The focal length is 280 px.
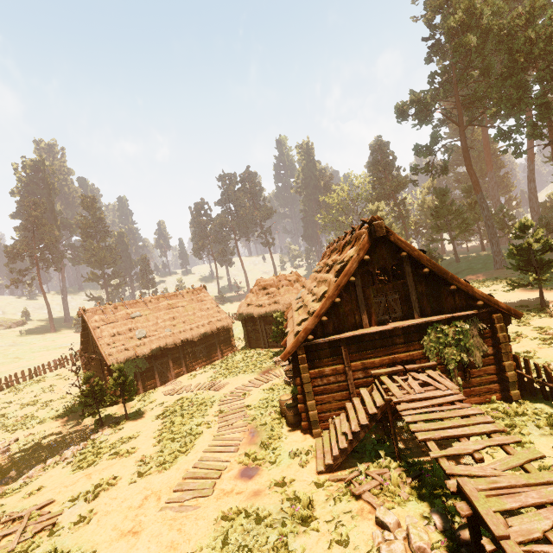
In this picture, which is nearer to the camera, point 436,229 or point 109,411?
point 109,411

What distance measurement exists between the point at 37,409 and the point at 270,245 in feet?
206

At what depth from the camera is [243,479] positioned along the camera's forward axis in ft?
31.0

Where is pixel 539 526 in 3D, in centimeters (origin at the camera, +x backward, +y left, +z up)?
(-405, -385, -366)

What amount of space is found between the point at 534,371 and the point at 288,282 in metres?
17.4

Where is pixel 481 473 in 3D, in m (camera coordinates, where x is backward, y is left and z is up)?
(-5.28, -3.92, -3.77)

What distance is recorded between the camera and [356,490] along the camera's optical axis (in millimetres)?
7496

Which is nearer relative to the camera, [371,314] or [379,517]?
[379,517]

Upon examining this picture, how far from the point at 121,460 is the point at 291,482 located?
8229 millimetres

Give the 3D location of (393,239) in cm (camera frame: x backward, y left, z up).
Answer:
(-1066, -452, 142)

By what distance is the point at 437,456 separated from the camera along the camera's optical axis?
588cm

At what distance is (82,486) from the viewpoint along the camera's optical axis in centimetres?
1078

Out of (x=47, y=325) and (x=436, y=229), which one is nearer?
(x=436, y=229)

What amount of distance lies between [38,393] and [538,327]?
131 ft

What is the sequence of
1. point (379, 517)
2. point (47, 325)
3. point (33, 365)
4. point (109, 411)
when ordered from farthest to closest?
point (47, 325), point (33, 365), point (109, 411), point (379, 517)

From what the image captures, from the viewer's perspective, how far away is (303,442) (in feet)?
35.3

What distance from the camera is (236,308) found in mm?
61594

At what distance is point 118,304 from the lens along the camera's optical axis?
26.0 meters

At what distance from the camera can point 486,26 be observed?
97.1ft

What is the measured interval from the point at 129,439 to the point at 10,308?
92.2 m

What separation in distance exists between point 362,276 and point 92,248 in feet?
231

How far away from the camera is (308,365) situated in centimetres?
1117

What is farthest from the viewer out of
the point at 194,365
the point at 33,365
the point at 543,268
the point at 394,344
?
the point at 33,365
